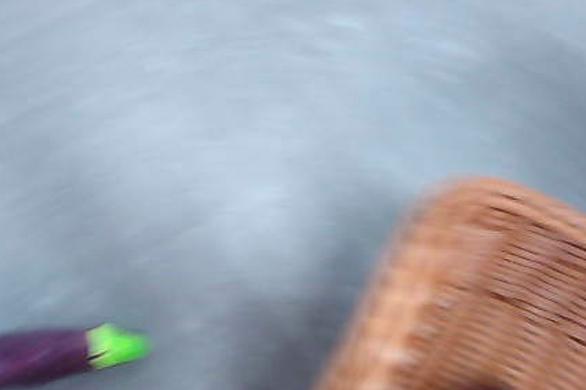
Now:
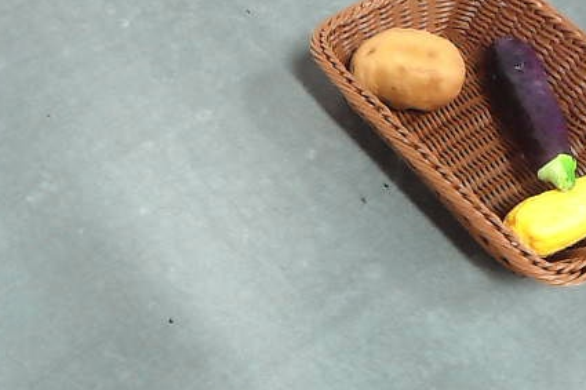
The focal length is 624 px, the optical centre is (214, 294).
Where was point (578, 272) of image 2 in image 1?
out of view
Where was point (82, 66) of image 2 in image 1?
[115, 117]
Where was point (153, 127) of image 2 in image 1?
[204, 205]
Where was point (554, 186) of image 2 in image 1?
out of view
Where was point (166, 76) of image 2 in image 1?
[221, 136]
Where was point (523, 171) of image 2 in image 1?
out of view
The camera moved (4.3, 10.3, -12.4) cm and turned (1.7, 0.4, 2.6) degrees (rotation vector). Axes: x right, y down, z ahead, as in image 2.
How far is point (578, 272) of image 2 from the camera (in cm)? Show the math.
Match in image 1: out of view, so can't triangulate
Estimated depth: about 42.9 cm
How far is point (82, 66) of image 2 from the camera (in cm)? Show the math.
Match in image 1: (115, 117)
Lens distortion: small
With the camera's turn undone = (115, 117) rotated by (-1.7, -0.4, -2.6) degrees = (104, 141)
Shift in y = 141 - 66 = 75 px
Pixels from centre = 141 - 294 = -153 px
Depth = (focal length * move down - pixels from centre * move ahead) / shift = (624 * 10.3 - (-153) * (-12.4)) / 75 = (6427.2 - 1897.2) / 75 = 4530 / 75 = 60.4 cm
